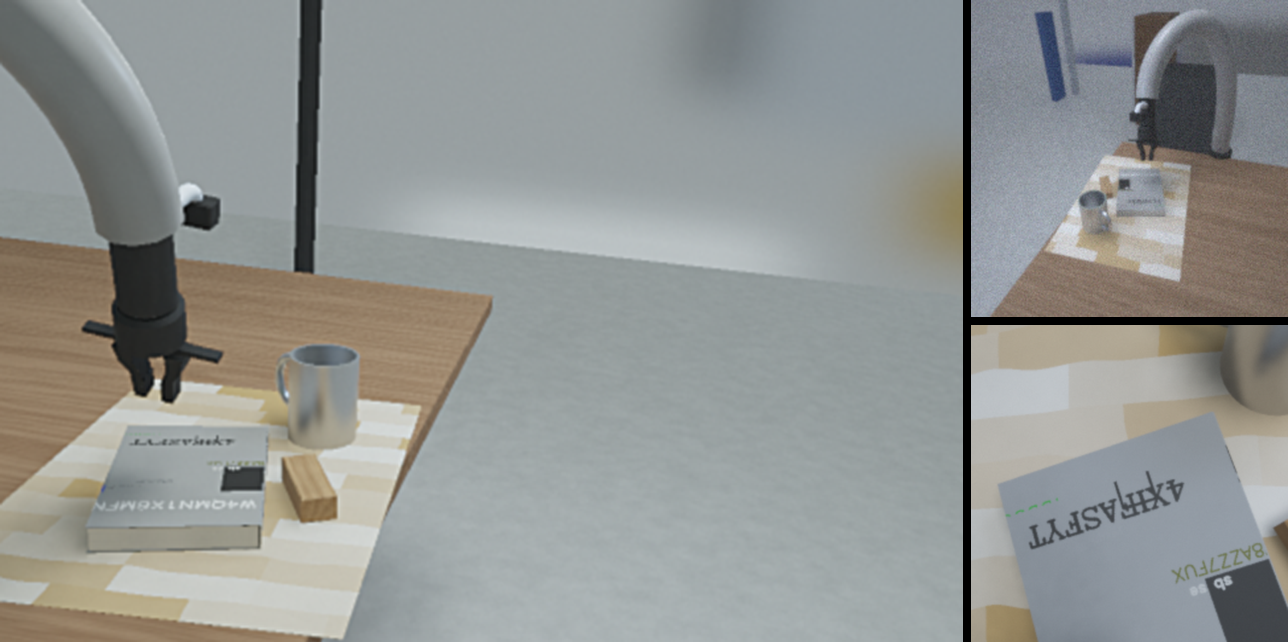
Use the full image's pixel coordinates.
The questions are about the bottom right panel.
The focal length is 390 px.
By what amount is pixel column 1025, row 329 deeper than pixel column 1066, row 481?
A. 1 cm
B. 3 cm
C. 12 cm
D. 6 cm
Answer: D
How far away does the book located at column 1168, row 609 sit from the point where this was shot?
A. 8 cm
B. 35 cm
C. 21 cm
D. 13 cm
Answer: C
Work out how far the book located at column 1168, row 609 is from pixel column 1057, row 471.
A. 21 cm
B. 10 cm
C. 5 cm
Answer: B
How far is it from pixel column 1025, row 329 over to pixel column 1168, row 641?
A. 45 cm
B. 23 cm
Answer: B
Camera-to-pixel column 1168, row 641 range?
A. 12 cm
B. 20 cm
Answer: B
